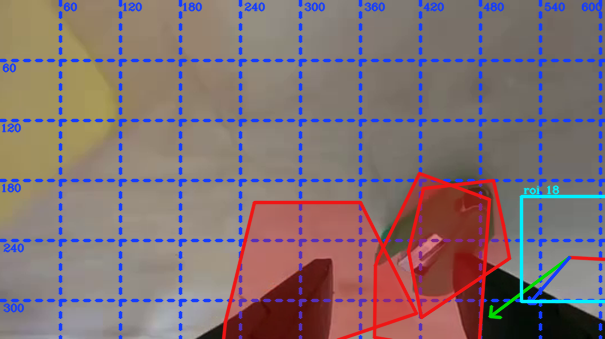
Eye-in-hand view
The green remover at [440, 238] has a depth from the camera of 0.11 m.
